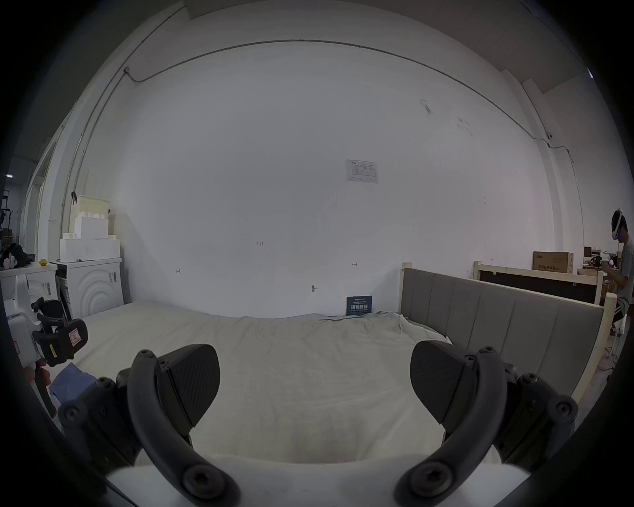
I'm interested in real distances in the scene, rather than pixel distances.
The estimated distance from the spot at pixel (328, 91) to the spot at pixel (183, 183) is 53.0 in.
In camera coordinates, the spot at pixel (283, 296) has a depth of 46.4 in.
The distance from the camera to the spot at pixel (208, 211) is 44.3 in.
